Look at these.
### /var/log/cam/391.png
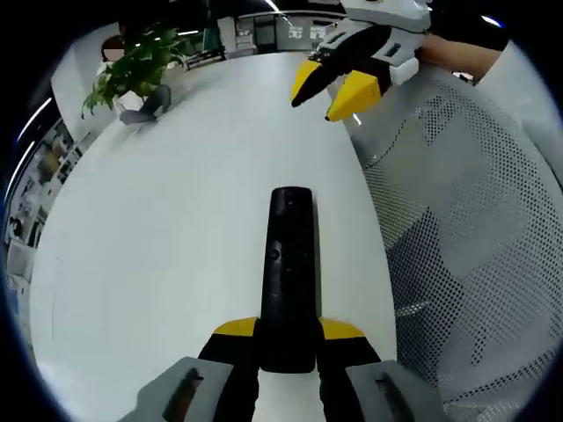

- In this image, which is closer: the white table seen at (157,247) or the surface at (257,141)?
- The white table seen at (157,247)
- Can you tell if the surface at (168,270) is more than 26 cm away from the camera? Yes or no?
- No
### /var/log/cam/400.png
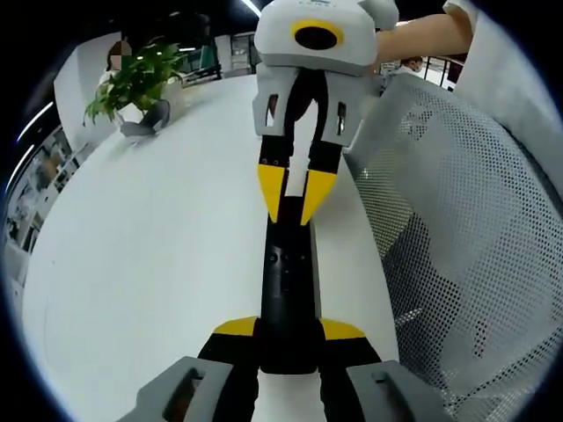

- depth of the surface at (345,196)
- 19.8 cm
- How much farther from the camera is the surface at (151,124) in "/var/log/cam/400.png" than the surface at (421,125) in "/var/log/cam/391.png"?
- 22.9 cm
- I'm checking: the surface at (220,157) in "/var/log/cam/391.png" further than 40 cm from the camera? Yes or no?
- No
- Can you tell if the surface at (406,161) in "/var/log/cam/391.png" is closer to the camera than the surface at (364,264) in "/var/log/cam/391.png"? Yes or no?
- No
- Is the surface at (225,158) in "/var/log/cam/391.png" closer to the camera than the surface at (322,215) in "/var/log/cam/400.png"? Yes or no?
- No
